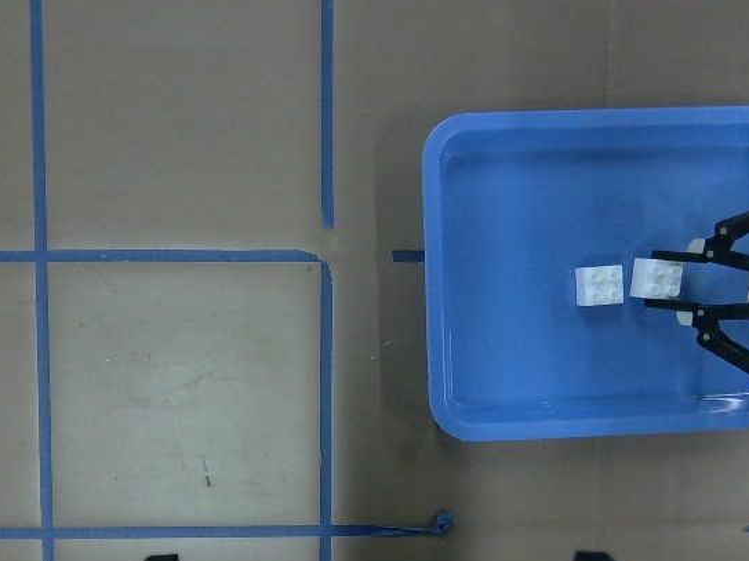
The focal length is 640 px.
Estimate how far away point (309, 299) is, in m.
0.546
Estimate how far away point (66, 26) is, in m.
0.527
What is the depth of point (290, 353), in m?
0.548
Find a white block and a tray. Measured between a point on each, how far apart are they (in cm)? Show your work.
White block: pixel (597, 283), depth ≈ 52.8 cm
Tray: pixel (537, 196), depth ≈ 54.3 cm
Difference in the image plane ≈ 8.8 cm
Depth difference = 54.3 − 52.8 = 1.5 cm
Total distance = √(difference in the image plane² + depth difference²) = √(8.8² + 1.5²) = 8.9 cm
